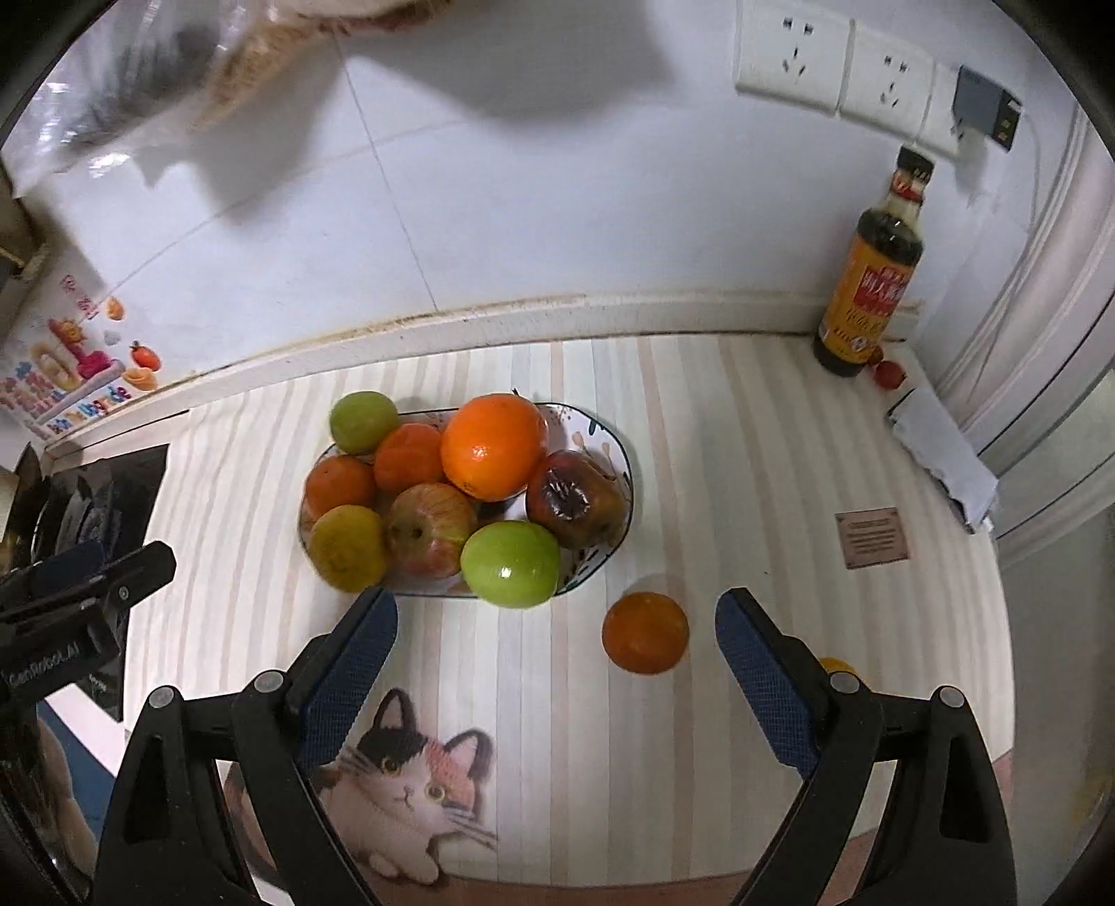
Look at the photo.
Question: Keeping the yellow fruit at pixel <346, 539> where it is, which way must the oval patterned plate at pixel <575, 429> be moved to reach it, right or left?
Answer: left

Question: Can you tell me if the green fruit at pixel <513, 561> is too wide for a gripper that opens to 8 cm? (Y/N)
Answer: N

